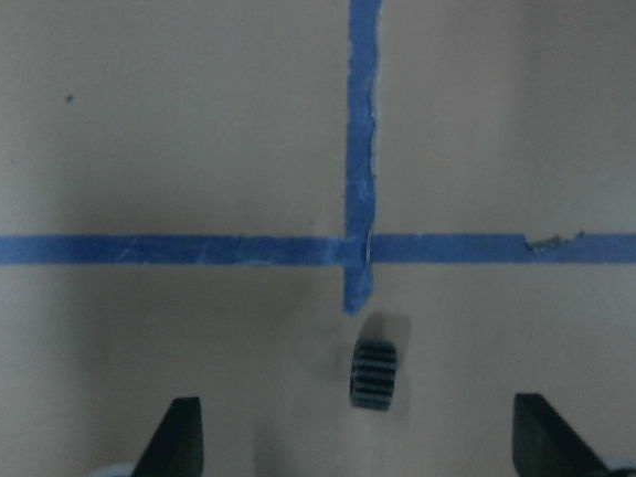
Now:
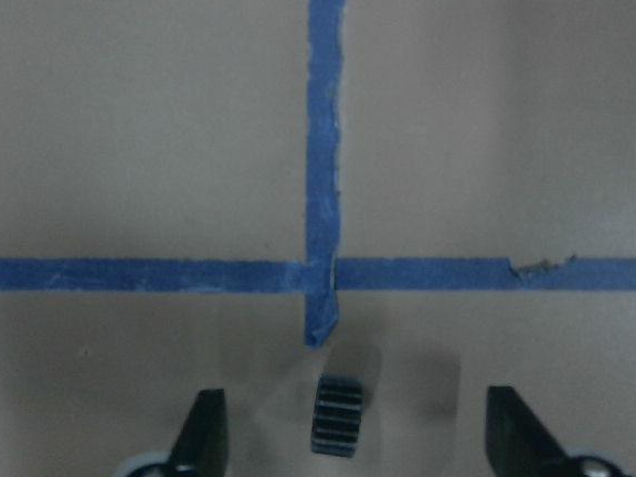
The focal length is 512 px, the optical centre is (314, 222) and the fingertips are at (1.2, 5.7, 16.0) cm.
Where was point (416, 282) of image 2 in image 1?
[442, 256]
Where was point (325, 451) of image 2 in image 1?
[364, 404]
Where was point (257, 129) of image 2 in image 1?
[304, 119]
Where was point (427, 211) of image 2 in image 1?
[452, 192]
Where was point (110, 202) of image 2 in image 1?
[175, 185]
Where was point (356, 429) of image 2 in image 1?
[391, 385]
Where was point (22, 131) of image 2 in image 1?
[98, 122]
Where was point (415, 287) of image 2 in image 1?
[441, 261]
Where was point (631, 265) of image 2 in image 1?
[632, 240]
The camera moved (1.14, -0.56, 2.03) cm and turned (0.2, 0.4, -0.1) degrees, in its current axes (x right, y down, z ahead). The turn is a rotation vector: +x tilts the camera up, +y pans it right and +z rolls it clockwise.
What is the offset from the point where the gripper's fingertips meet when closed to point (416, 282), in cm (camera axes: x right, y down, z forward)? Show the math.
Same point in image 1: (442, 256)
Lens distortion: small
Without the rotation = (442, 256) rotated by (-0.2, -0.4, 0.1) degrees = (438, 258)
Disparity in y = 258 - 282 = -24 px
Pixels from centre = 258 - 222 = 36 px
Depth = (focal length * move down - pixels from centre * move ahead) / disparity = (512 * (-0.56) - 36 * 2.03) / (-24) = (-286.72 - 73.08) / (-24) = -359.8 / (-24) = 15.0 cm
Right of the camera = (x - centre x) * depth / focal length = (416 - 314) * 15.0 / 512 = 3.0 cm
Down from the camera = (y - centre y) * depth / focal length = (282 - 222) * 15.0 / 512 = 1.8 cm
From the fingertips = (right, down, depth) - fingertips = (3.0, 1.8, 15.0) - (1.2, 5.7, 16.0) = (1.8, -3.9, -1.0) cm
Between the fingers? no
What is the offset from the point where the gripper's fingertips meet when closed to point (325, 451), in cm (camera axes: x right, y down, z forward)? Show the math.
Same point in image 1: (364, 404)
Lens distortion: small
Without the rotation = (364, 404) rotated by (-0.2, -0.4, 0.1) degrees = (360, 406)
Disparity in y = 406 - 451 = -45 px
Pixels from centre = 406 - 222 = 184 px
Depth = (focal length * move down - pixels from centre * move ahead) / disparity = (512 * (-0.56) - 184 * 2.03) / (-45) = (-286.72 - 373.52) / (-45) = -660.24 / (-45) = 14.7 cm
Right of the camera = (x - centre x) * depth / focal length = (325 - 314) * 14.7 / 512 = 0.3 cm
Down from the camera = (y - centre y) * depth / focal length = (451 - 222) * 14.7 / 512 = 6.6 cm
From the fingertips = (right, down, depth) - fingertips = (0.3, 6.6, 14.7) - (1.2, 5.7, 16.0) = (-0.9, 0.9, -1.3) cm
Between the fingers? yes
